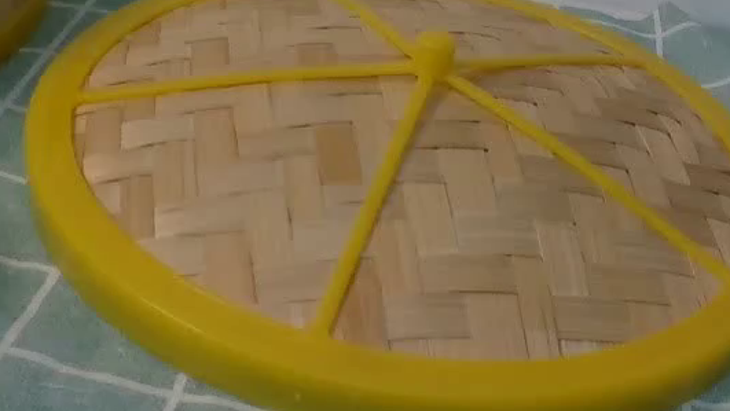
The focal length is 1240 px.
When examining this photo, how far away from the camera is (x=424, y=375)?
317 millimetres

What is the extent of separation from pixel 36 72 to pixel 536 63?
17.7 cm

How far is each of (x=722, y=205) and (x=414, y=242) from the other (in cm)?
11.2

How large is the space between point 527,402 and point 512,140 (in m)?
0.11

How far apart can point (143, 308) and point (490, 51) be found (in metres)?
0.18

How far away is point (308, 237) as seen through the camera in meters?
0.35

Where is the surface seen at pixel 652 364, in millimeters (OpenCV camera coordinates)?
(77, 43, 335)

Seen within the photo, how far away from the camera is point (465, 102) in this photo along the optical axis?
0.42 meters

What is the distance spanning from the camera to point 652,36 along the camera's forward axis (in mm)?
533

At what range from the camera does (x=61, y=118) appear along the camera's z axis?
38.1cm

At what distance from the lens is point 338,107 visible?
0.40 metres

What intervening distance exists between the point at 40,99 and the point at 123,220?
0.07 m

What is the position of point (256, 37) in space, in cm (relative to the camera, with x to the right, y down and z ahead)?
(-3.8, -5.9, 43.4)

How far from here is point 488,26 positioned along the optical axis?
47.1 cm

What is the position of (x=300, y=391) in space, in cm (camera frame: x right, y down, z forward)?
(-1.6, 4.7, 31.5)

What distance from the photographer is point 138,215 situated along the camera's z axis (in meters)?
0.35

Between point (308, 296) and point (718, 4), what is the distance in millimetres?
297

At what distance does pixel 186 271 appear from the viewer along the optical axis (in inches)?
13.14
